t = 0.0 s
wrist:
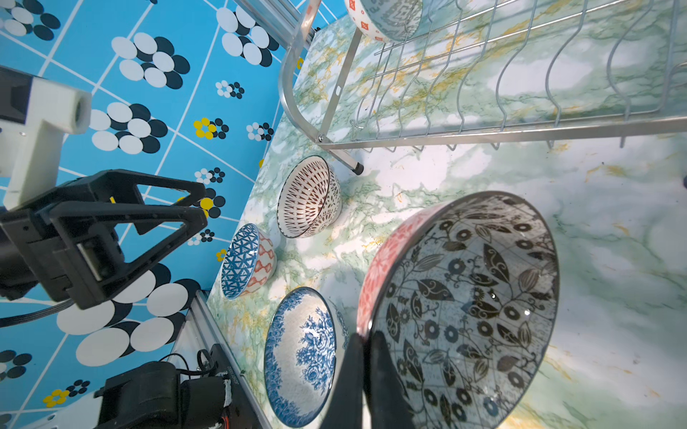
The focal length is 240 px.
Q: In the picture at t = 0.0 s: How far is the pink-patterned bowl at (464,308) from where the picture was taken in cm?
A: about 15.3 cm
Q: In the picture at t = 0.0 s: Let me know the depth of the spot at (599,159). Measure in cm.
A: about 18.9 cm
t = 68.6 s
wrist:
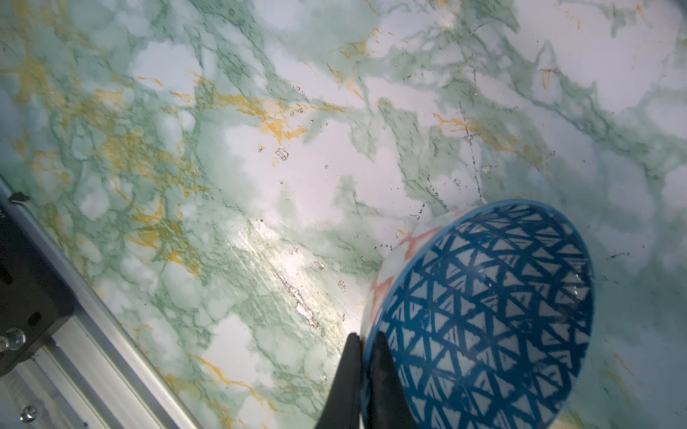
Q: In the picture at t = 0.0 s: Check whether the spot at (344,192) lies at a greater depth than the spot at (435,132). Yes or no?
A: yes
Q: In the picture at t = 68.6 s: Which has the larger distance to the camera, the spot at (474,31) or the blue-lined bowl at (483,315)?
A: the spot at (474,31)
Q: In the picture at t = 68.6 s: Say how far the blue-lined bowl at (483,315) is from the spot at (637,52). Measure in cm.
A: about 19.6 cm
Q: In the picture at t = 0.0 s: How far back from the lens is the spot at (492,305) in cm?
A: about 15.1 cm
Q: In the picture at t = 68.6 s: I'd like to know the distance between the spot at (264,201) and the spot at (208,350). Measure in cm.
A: about 10.3 cm
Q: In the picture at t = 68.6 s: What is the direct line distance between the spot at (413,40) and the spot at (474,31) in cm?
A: about 4.1 cm
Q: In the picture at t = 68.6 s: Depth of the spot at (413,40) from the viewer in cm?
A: about 16.3 cm
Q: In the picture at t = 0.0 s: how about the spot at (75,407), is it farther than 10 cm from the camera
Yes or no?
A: yes
